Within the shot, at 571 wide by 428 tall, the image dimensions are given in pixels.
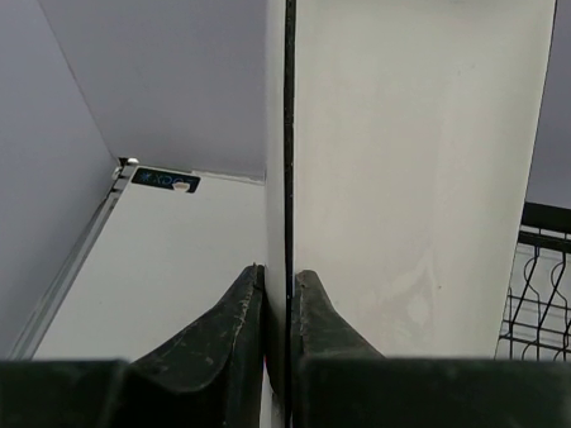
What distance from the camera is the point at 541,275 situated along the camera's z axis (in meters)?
0.669

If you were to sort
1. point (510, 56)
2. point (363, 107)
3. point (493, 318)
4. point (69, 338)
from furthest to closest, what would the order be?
point (69, 338)
point (493, 318)
point (510, 56)
point (363, 107)

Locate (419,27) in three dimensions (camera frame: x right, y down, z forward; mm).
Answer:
(54, -75, 198)

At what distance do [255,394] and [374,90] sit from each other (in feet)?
0.462

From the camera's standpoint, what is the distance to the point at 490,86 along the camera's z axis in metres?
0.223

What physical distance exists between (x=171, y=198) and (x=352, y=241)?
617 mm

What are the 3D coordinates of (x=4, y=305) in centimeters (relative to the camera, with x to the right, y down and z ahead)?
(-37.1, 12.1, 66.0)

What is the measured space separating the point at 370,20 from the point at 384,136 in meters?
0.046

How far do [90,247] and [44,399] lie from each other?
0.778 metres

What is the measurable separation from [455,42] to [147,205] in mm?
648

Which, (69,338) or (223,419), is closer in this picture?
(223,419)

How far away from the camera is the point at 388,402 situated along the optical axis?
0.104 ft

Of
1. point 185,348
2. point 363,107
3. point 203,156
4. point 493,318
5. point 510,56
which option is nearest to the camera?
point 185,348

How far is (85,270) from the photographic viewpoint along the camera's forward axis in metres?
0.720

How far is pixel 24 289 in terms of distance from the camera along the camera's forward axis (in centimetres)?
69.5

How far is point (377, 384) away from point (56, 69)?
2.485 ft

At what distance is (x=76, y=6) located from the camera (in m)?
0.632

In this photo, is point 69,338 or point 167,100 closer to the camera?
point 69,338

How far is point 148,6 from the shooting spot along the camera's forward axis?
614 mm

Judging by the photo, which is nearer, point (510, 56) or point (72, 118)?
point (510, 56)

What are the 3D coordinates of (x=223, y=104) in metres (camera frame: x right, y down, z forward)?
(-0.088, -0.157, 0.719)

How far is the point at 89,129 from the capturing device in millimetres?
785

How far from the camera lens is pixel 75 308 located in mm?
685
